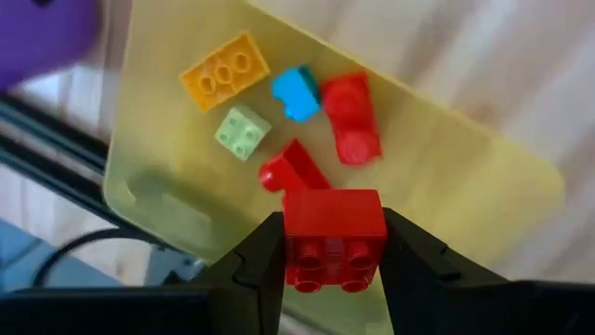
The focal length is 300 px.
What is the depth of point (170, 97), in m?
0.26
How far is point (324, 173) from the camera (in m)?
0.25
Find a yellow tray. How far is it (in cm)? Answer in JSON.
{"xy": [456, 177], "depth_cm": 23.1}
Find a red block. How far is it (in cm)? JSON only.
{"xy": [333, 218], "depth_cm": 9.2}
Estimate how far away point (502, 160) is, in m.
0.22
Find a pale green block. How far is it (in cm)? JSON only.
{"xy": [243, 130], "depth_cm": 23.2}
